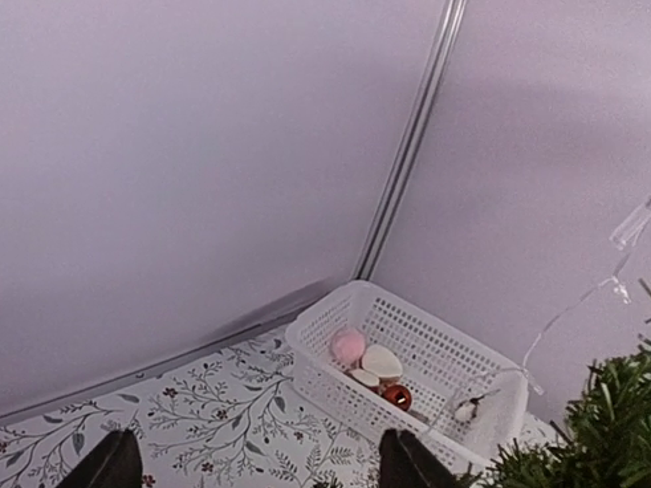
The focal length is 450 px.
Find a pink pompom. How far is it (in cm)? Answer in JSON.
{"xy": [349, 342], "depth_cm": 70.1}
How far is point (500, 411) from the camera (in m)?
0.57
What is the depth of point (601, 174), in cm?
61.8
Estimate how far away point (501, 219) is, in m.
0.76
